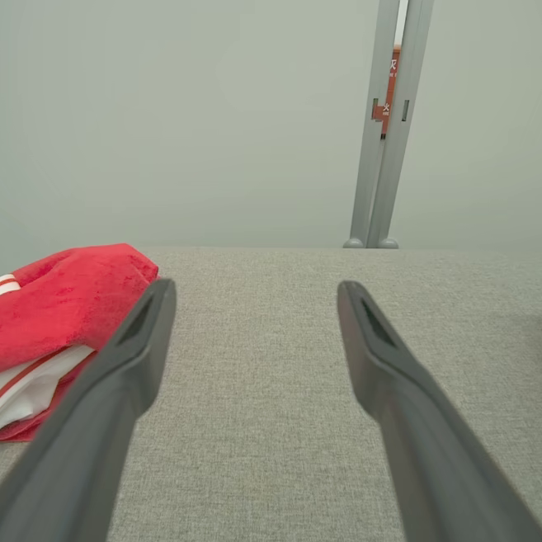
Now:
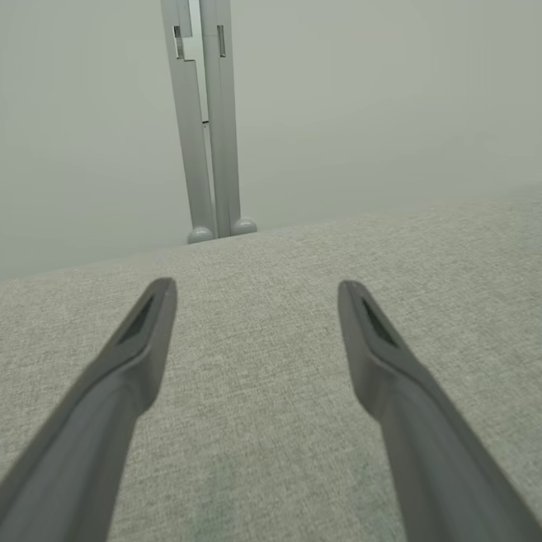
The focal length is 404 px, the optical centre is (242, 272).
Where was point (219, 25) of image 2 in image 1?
[407, 100]
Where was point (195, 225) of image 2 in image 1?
[351, 236]
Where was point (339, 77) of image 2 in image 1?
[492, 144]
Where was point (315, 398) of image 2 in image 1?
[441, 328]
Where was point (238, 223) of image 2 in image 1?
[384, 241]
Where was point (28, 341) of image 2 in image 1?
[297, 279]
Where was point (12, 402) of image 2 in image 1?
[300, 301]
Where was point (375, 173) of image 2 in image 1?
[508, 223]
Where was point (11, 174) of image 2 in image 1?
[240, 181]
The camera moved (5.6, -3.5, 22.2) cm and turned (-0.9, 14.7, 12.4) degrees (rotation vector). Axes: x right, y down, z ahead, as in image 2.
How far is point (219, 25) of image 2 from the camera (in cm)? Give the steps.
Same point in image 1: (407, 100)
Lens distortion: small
Corrected for the turn = (407, 100) rotated by (0.9, -14.7, -12.4) degrees = (258, 83)
Disparity in y = 83 − 25 = 58 px
Pixels from centre = 83 − 272 = -189 px
Depth = (focal length × move down − pixels from centre × move ahead) / disparity = (404 × (-3.5) − (-189) × 22.2) / 58 = (-1414 − (-4195.8)) / 58 = 2781.8 / 58 = 48.0 cm
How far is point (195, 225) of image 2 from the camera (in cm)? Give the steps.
Same point in image 1: (351, 236)
Lens distortion: small
Corrected for the turn = (351, 236) rotated by (0.9, -14.7, -12.4) degrees = (235, 220)
Disparity in x = 235 − 195 = 40 px
Pixels from centre = 235 − 242 = -7 px
Depth = (focal length × move right − pixels from centre × move ahead) / disparity = (404 × 5.6 − (-7) × 22.2) / 40 = (2262.4 − (-155.4)) / 40 = 2417.8 / 40 = 60.4 cm
